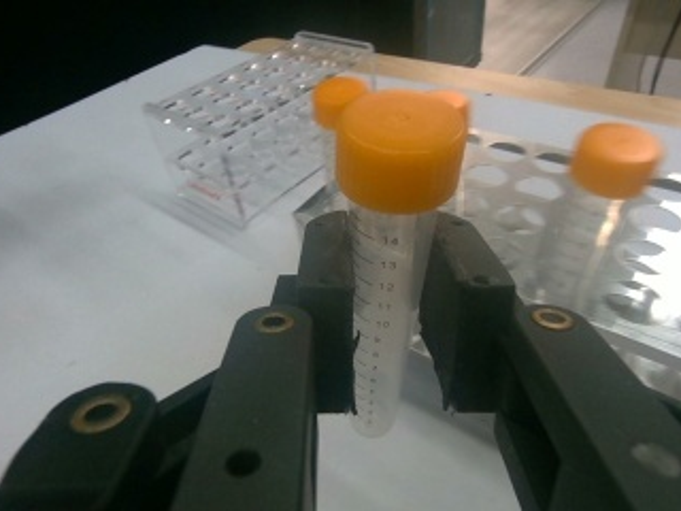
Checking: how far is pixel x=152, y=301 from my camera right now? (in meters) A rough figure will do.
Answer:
0.28 meters
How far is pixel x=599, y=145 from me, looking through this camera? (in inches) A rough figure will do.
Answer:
5 inches
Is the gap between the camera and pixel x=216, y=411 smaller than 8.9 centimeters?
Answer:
yes
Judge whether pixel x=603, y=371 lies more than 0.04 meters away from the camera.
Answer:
yes
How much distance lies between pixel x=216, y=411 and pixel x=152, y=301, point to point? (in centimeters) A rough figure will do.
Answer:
24 centimeters
